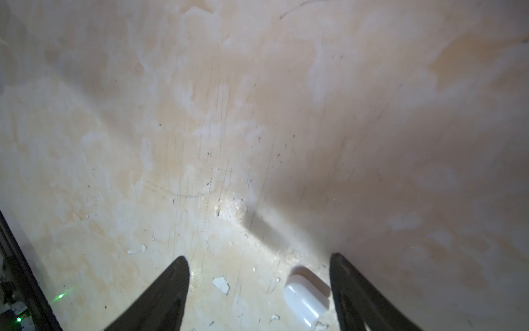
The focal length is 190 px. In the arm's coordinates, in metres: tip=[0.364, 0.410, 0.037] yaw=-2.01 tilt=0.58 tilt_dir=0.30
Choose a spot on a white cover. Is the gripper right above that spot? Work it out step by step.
White cover: pixel (304, 298)
Spot straight below the gripper: (271, 249)
Error right in the picture ≈ 0.021 m
Error up in the picture ≈ -0.020 m
Picture right, in the arm's axes = (cos(yaw), sin(yaw)) = (cos(-2.01), sin(-2.01)) = (-0.425, -0.905)
Picture up, in the arm's axes = (-sin(yaw), cos(yaw)) = (0.905, -0.425)
Move = error right · picture right + error up · picture up = 0.021 · (-0.425, -0.905) + (-0.020) · (0.905, -0.425) = (-0.027, -0.011) m
Target = tip + move = (0.364, 0.410) + (-0.027, -0.011) = (0.337, 0.399) m
Distance to move = √((-0.027)² + (-0.011)²) = 0.029 m
Lined up (within 0.02 m)? 0.029 ≥ 0.02, so no
